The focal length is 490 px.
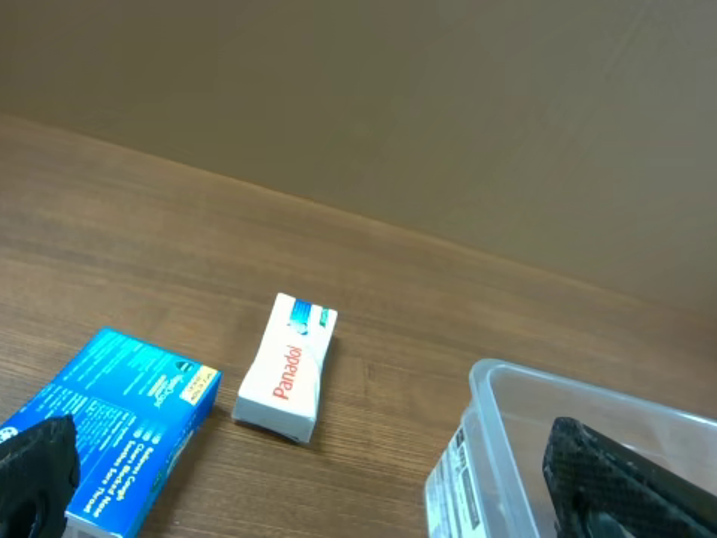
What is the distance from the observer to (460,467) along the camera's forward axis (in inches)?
9.60

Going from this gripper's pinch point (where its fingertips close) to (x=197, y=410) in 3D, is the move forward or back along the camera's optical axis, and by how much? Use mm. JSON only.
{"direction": "forward", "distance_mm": 168}

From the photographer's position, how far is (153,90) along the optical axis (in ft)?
1.81

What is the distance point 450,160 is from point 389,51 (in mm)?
147

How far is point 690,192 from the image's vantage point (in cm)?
62.5

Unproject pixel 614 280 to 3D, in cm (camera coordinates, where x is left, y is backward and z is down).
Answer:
(-34.6, -69.1, 1.5)

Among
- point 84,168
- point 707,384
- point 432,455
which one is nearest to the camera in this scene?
point 432,455

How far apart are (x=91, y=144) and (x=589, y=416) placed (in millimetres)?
582

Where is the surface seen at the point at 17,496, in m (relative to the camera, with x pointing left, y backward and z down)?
(0.054, -0.072, 0.036)

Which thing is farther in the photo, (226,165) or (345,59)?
(226,165)

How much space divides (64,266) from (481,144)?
0.46 m

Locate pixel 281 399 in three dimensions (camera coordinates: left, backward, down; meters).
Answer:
(0.047, -0.289, 0.079)

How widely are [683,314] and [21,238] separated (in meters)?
0.81

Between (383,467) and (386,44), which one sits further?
(386,44)

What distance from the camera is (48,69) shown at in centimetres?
53.5

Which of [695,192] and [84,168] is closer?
[84,168]

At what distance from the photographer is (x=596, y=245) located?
26.11 inches

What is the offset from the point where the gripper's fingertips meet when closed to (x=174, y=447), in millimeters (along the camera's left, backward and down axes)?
(85, -144, 57)

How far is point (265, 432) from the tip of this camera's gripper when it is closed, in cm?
22.2

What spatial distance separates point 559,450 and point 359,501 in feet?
0.72

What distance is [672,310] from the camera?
707mm

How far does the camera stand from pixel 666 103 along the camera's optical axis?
56.9 cm

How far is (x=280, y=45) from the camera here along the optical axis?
0.53 meters

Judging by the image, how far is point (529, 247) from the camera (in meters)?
0.66

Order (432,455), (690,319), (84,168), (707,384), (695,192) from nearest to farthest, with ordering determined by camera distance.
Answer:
(432,455), (84,168), (707,384), (695,192), (690,319)

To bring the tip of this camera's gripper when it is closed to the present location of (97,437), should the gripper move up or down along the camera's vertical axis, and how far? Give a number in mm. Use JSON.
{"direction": "down", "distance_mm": 47}

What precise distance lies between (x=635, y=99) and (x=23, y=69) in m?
0.70
